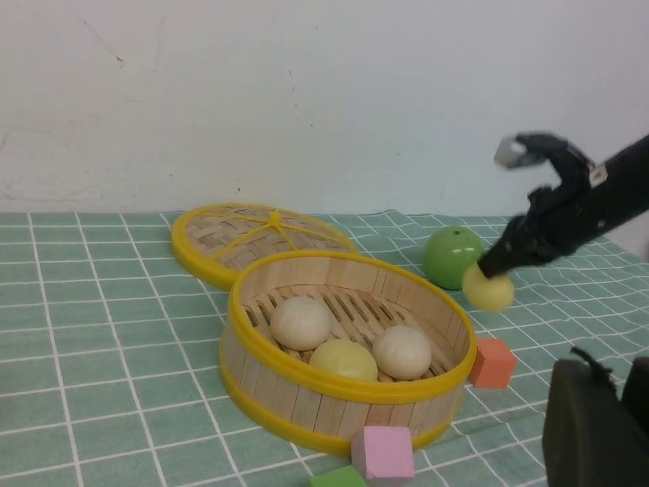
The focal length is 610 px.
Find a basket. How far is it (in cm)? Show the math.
Location: (310, 404)
Edge pixels: (228, 320), (463, 389)
Apparent span = sqrt((463 - 228)^2 + (389 - 320)^2) = 245 px
Actual span: about 19.8 cm
Depth = focal length * actual span / apparent span = 610 * 19.8 / 245 = 49.3 cm
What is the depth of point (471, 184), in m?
1.046
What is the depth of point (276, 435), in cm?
46.3
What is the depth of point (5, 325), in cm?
49.5
